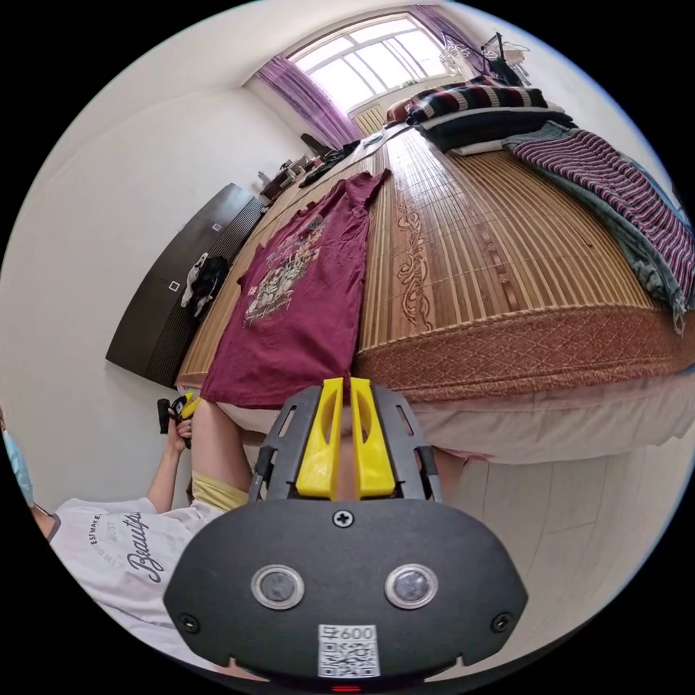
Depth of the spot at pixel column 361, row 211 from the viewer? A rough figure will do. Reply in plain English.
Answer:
Around 57 centimeters.
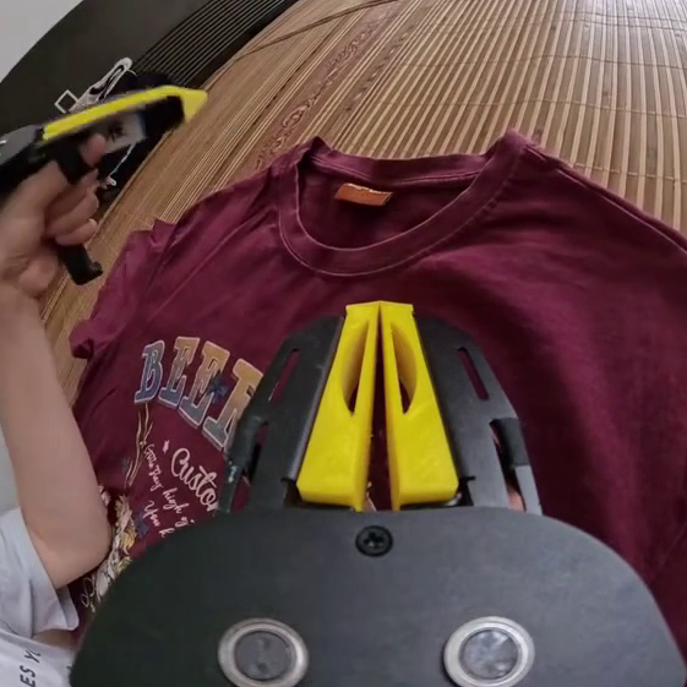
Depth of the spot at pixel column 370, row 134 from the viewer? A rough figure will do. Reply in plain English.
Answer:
Around 32 centimeters.
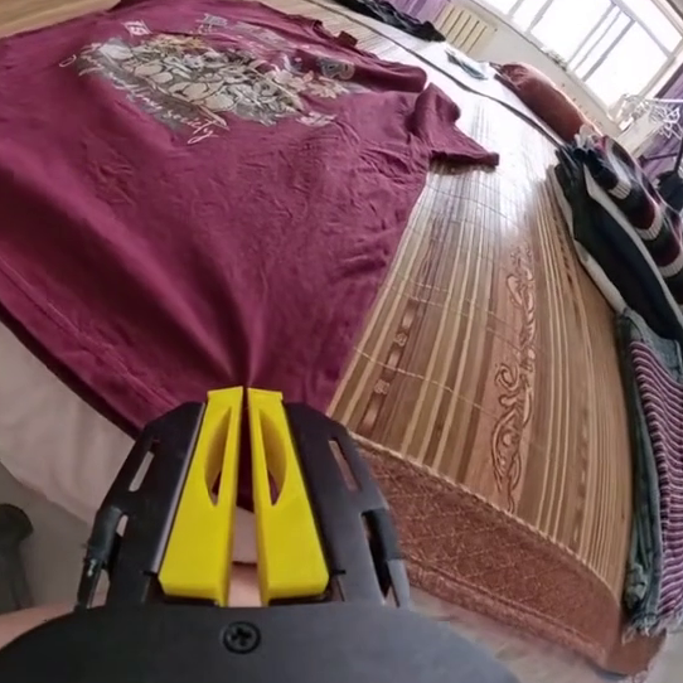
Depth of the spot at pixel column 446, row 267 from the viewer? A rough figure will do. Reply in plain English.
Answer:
Around 42 centimeters.
